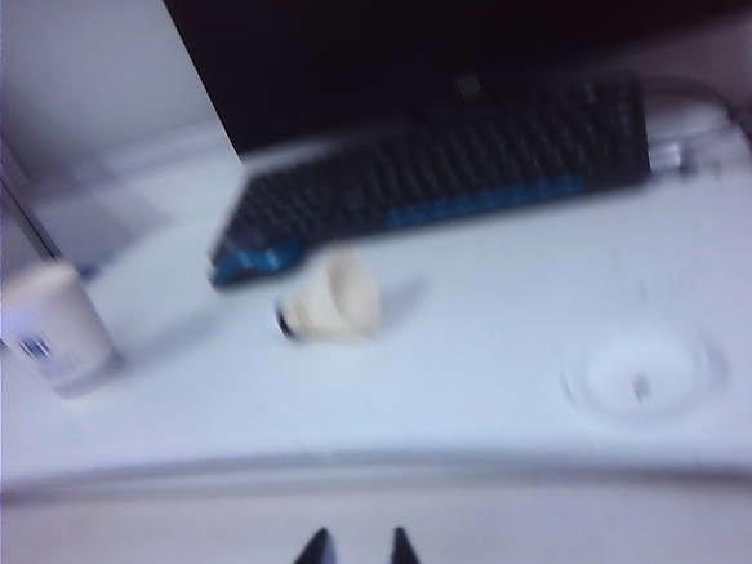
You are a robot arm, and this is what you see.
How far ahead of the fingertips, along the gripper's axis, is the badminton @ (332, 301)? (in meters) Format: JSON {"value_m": 0.282}
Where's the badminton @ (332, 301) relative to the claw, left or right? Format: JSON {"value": "left"}
